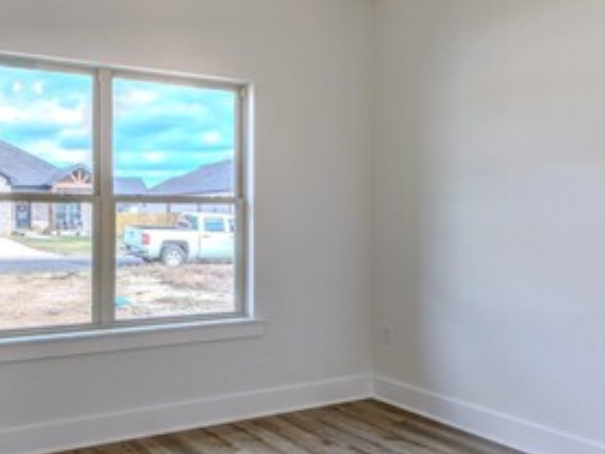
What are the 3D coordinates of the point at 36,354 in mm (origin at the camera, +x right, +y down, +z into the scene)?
(-1407, 672, 3198)

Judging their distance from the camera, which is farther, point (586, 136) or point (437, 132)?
point (437, 132)

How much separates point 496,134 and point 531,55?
45cm

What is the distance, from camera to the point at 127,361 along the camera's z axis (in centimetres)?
352

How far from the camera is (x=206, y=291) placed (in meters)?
3.96

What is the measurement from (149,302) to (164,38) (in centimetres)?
156

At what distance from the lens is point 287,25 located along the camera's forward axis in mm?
4148

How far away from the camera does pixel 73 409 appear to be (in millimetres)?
3331

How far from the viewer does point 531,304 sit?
3.63 m

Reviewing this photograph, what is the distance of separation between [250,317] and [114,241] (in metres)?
1.01

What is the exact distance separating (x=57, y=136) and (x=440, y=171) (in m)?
2.32

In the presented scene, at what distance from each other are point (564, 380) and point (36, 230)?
114 inches

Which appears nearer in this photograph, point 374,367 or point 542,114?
point 542,114

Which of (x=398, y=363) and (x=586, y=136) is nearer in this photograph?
(x=586, y=136)

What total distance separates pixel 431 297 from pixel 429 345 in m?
0.31

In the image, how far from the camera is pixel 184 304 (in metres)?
3.85

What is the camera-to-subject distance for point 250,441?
3561 millimetres

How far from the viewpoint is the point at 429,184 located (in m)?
4.19

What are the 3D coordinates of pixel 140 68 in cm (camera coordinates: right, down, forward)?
(-94, -91, 357)

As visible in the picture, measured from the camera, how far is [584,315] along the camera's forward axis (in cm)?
340

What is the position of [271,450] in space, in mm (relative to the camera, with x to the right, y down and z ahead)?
(-181, 1205, 3445)
